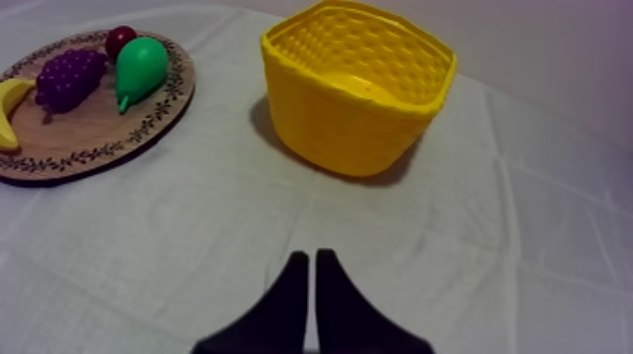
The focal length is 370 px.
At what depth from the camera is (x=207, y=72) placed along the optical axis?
441mm

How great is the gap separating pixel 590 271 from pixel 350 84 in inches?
15.80

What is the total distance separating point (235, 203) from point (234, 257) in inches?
2.15

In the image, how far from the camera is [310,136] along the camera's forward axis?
339mm

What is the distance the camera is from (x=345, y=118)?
303mm

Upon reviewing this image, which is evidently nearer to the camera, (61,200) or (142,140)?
(61,200)

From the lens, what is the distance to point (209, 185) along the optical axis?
1.057 ft

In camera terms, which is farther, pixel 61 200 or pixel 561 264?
pixel 561 264

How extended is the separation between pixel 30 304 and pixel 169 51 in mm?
360

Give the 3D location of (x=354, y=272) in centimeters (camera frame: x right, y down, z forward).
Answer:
(2.3, 7.9, 29.8)

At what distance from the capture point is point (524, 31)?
53.9 cm

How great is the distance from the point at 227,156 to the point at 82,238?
6.37 inches

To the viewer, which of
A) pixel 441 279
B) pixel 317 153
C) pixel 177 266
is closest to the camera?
pixel 177 266

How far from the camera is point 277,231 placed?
1.009ft

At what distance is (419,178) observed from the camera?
39.4 centimetres

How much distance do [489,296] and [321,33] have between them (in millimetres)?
359

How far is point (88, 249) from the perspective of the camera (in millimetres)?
247

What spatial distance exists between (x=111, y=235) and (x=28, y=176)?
113 millimetres

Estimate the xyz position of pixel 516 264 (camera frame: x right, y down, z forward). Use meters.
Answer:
(0.200, 0.091, 0.341)

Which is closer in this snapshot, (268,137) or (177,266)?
(177,266)

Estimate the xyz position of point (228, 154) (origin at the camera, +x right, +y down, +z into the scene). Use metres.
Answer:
(-0.097, -0.023, 0.354)

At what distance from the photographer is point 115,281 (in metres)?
0.238

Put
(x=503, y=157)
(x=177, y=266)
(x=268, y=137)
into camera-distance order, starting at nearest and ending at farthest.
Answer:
(x=177, y=266) → (x=268, y=137) → (x=503, y=157)
